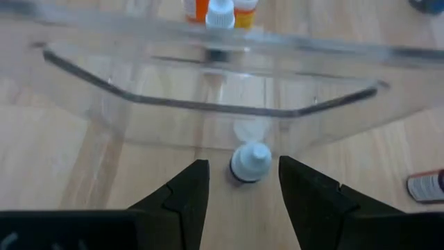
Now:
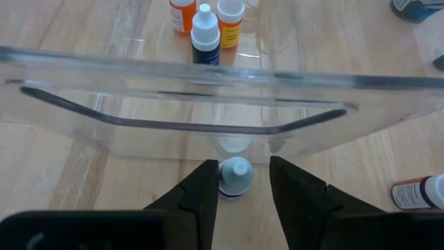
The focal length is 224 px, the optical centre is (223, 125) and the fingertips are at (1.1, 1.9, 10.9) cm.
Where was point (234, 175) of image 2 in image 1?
[253, 158]
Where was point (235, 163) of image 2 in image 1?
[254, 146]
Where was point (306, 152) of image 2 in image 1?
[321, 142]
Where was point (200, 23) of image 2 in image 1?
[216, 7]
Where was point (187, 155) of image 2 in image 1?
[203, 141]
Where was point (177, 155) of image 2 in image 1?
[192, 141]
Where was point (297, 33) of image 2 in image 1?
[310, 25]
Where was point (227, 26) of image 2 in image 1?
[242, 13]
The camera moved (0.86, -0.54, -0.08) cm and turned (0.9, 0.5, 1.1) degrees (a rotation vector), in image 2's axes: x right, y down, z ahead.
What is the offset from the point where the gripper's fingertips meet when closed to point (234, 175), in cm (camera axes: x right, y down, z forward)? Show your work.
Same point in image 1: (253, 158)
Lens distortion: small
With the camera's turn undone = (253, 158) rotated by (-0.9, -0.5, -1.1) degrees = (252, 161)
Shift in x = 252 - 234 = 18 px
Pixels from centre = 252 - 223 = 29 px
Depth = (focal length · move right - pixels from centre · move ahead) / shift = (224 · 0.86 - 29 · (-0.08)) / 18 = (192.64 - (-2.32)) / 18 = 194.96 / 18 = 10.8 cm
Right of the camera = (x - centre x) · depth / focal length = (234 - 223) · 10.8 / 224 = 0.5 cm
Down from the camera = (y - centre y) · depth / focal length = (175 - 125) · 10.8 / 224 = 2.4 cm
Offset = (right, down, depth) - fingertips = (0.5, 2.4, 10.8) - (1.1, 1.9, 10.9) = (-0.6, 0.5, -0.1) cm
Between the fingers? yes
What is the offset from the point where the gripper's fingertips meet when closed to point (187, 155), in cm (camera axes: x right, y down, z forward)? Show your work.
Same point in image 1: (203, 141)
Lens distortion: small
With the camera's turn undone = (203, 141) rotated by (-0.9, -0.5, -1.1) degrees = (201, 145)
Shift in x = 201 - 187 = 14 px
Pixels from centre = 201 - 223 = -22 px
Depth = (focal length · move right - pixels from centre · move ahead) / shift = (224 · 0.86 - (-22) · (-0.08)) / 14 = (192.64 - 1.76) / 14 = 190.88 / 14 = 13.6 cm
Right of the camera = (x - centre x) · depth / focal length = (187 - 223) · 13.6 / 224 = -2.2 cm
Down from the camera = (y - centre y) · depth / focal length = (155 - 125) · 13.6 / 224 = 1.8 cm
Offset = (right, down, depth) - fingertips = (-2.2, 1.8, 13.6) - (1.1, 1.9, 10.9) = (-3.3, -0.1, 2.7) cm
Between the fingers? no
